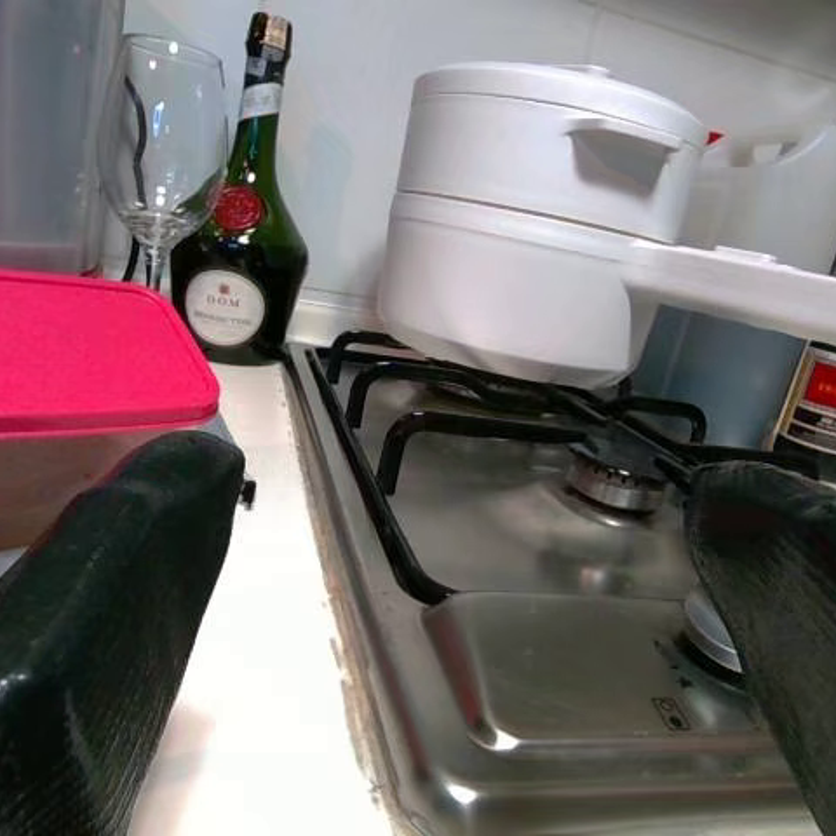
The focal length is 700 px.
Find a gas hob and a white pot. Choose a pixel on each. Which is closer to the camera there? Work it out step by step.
Gas hob: pixel (502, 518), depth ≈ 30.0 cm
White pot: pixel (572, 143), depth ≈ 38.0 cm
Compare the depths: 30.0 < 38.0
Closer: gas hob
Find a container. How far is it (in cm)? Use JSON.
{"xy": [21, 378], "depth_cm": 18.7}
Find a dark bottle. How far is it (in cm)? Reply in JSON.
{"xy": [239, 270], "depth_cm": 48.7}
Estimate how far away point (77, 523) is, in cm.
6.7
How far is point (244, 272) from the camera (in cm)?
48.9
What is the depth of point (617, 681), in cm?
18.5
